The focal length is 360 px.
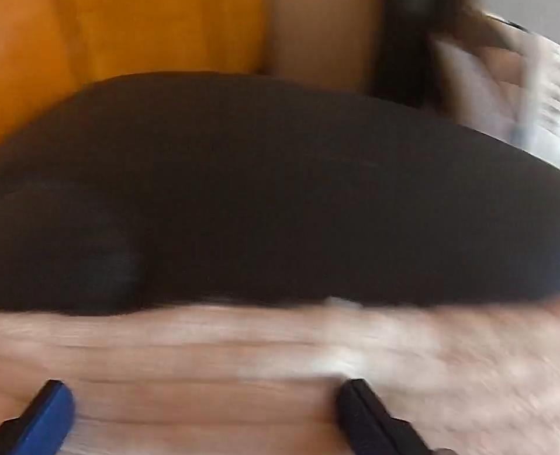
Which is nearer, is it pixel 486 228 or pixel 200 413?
pixel 200 413

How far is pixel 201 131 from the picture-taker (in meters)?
0.27

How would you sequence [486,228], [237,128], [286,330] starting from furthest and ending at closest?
[237,128] → [486,228] → [286,330]

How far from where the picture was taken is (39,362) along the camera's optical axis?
118 millimetres

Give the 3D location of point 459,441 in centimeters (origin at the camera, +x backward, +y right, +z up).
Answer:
(-10.8, 7.5, -7.8)

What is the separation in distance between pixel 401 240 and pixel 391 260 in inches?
0.67

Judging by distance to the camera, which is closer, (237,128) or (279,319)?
(279,319)

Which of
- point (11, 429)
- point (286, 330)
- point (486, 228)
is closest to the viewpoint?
point (11, 429)

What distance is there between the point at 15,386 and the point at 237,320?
0.332ft

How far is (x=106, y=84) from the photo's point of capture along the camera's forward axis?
36.5cm

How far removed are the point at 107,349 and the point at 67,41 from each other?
448mm

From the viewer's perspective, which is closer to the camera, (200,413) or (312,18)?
(200,413)

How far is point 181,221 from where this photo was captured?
0.20 metres

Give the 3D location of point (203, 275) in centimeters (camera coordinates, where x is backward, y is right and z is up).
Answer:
(-17.0, -3.8, -2.3)

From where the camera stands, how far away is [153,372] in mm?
122

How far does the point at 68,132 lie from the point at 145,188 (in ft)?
0.46

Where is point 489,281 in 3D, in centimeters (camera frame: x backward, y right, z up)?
(-17.6, 12.1, -2.6)

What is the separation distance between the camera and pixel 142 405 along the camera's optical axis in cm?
11.1

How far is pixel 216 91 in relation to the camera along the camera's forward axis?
1.072 ft

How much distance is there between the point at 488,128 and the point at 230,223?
344 mm

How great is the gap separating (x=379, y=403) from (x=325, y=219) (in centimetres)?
11.8

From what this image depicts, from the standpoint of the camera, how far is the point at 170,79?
35.8cm

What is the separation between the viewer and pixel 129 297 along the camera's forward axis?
158 millimetres
